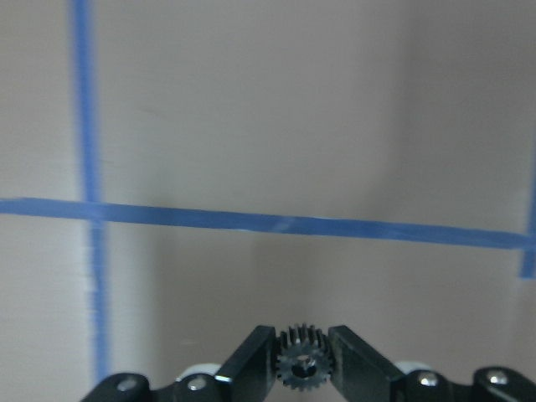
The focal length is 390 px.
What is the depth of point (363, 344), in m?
0.133
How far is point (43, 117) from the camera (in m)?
0.214
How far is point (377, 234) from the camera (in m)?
0.225
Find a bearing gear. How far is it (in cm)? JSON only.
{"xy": [304, 359], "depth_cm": 14.5}
